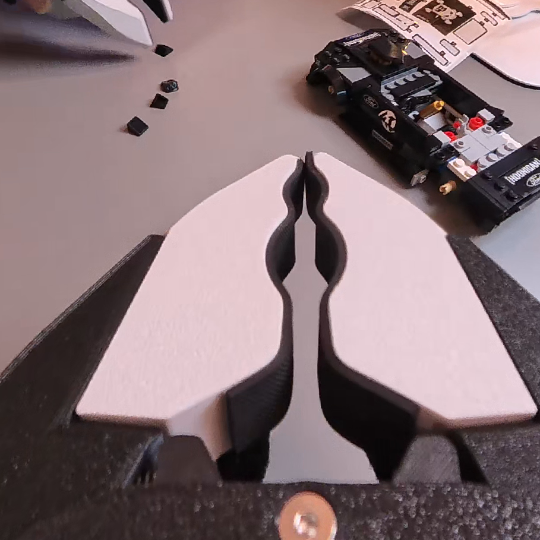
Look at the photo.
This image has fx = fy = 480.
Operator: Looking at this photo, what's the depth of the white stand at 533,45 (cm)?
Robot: The depth is 33.6 cm.
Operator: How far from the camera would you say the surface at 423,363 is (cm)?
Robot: It's roughly 7.2 cm from the lens.
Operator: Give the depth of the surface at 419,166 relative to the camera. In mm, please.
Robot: The camera is 250 mm from the surface at 419,166.
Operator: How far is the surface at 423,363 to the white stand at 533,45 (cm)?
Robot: They're about 37.5 cm apart.
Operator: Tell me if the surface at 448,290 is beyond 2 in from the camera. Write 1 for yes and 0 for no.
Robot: 1
